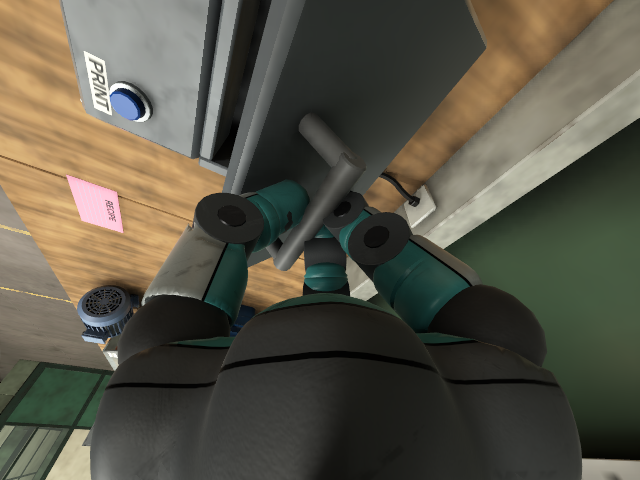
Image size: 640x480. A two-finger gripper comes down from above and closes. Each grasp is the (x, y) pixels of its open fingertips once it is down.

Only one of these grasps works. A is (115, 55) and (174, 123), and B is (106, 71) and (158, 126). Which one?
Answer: B

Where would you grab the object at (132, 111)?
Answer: [[100, 65], [159, 131]]

